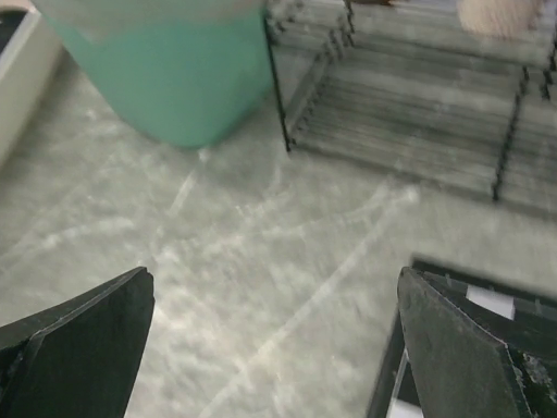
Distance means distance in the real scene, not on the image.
From point (189, 2) to point (98, 303) it is 0.301 meters.
Point (139, 69) lies at roughly 0.391 meters from the camera.
Comparing point (27, 33) and point (420, 220), the more distant object is point (27, 33).
The Euclidean distance from point (27, 33) to point (420, 220) measures 0.516 meters.
Point (231, 60) lies at roughly 0.432 meters from the camera.
The z-distance from the camera to point (98, 303) is 0.107 meters.
Point (446, 111) lies at roughly 0.475 meters from the camera.
